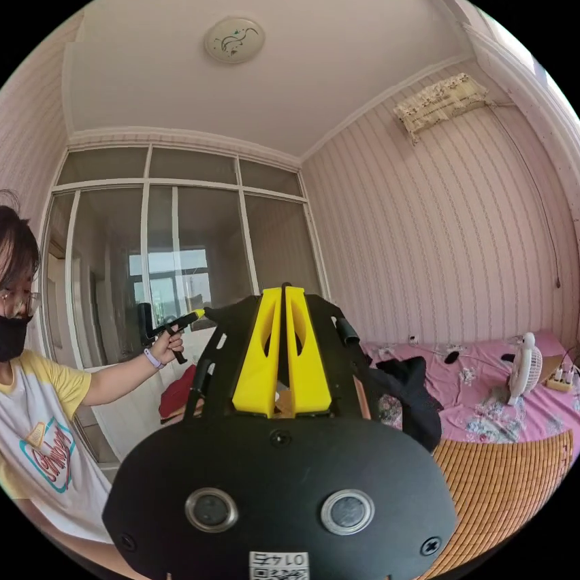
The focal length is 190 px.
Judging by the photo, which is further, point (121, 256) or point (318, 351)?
point (121, 256)

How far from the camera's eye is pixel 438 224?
1.39 m

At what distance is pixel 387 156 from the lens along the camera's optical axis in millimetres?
1588

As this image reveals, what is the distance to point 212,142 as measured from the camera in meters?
1.74

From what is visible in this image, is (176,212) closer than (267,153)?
Yes

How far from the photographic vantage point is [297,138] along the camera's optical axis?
6.764 ft

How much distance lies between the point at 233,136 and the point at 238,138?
77mm

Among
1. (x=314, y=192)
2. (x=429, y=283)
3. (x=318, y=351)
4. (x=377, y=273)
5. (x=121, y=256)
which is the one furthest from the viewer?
(x=314, y=192)

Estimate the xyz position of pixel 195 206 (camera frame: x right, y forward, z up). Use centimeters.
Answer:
(-97.1, 169.0, 85.9)

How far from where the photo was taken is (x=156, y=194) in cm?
144.8

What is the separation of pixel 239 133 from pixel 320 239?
1755mm

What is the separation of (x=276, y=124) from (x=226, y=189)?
1036mm

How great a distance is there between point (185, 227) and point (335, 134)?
221.4cm

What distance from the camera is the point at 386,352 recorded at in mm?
1646

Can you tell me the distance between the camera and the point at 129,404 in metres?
0.88

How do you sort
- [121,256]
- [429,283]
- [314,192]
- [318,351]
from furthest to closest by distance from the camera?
1. [314,192]
2. [429,283]
3. [121,256]
4. [318,351]

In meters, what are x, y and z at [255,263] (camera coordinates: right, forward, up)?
(-0.373, 2.022, 0.286)

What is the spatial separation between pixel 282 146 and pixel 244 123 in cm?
66.5

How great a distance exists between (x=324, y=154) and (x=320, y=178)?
14.38 inches

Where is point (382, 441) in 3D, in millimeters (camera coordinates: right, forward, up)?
(28, 42, -44)

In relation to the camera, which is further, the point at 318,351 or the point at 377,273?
the point at 377,273

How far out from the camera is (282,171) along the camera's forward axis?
2.40m

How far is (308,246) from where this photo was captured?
2526 mm
